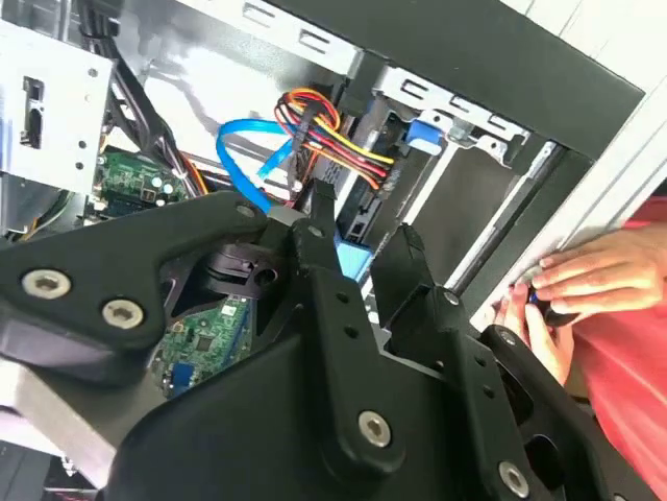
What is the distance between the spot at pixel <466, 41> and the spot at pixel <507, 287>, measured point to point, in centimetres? roughly 39.1 centimetres
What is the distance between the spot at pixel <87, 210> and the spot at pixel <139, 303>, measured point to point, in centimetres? roughly 30.2 centimetres
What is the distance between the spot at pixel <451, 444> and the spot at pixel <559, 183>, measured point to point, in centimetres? roughly 17.8 centimetres
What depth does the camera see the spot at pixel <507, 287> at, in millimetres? roughly 498 millimetres
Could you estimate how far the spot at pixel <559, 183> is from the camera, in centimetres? roughly 20.9 centimetres
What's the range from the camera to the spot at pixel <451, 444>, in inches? roughly 2.9 inches
